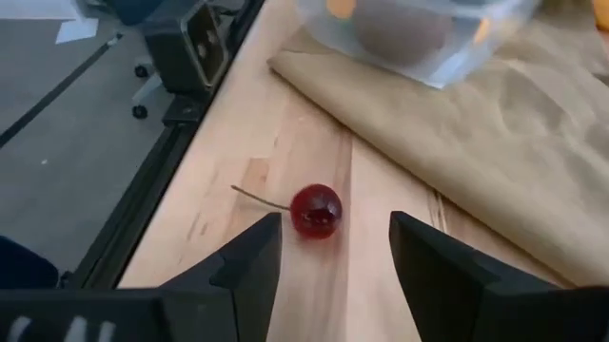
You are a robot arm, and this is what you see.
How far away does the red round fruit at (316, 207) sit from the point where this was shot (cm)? The z-distance from the camera to the red round fruit at (316, 207) is 12.8 cm.
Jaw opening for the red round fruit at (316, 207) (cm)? Measured across, the red round fruit at (316, 207) comes to 2.2 cm.
